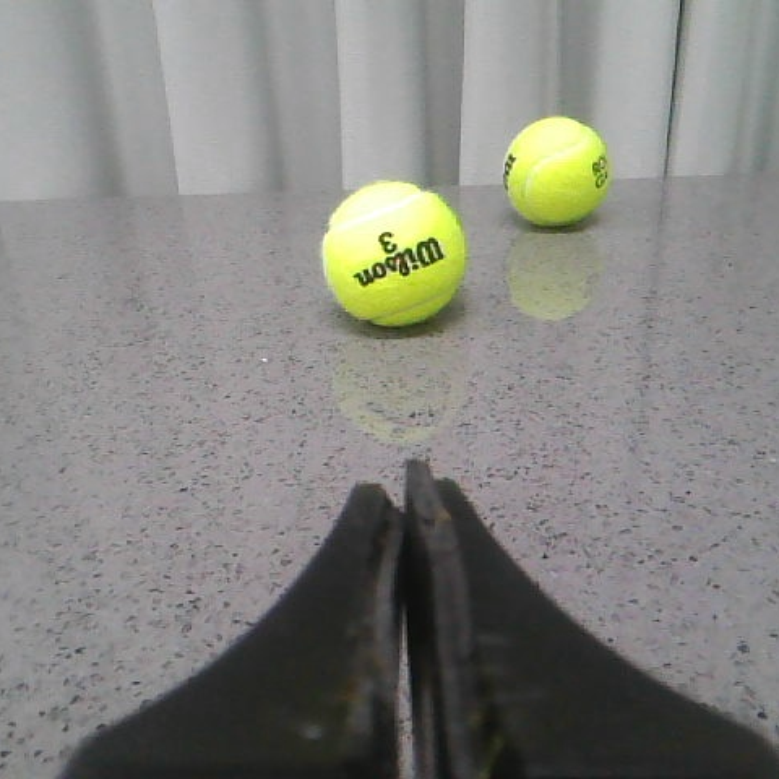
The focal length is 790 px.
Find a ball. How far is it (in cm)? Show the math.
Location: (555, 163)
Opposite edges: (556, 117), (556, 226)
Span in pixels = 226 - 117 = 109 px
Actual span: about 6.8 cm
Depth = focal length * actual span / span in pixels = 790 * 6.8 / 109 = 49.3 cm
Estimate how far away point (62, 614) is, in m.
0.224
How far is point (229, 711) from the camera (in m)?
0.061
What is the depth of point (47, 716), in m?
0.192
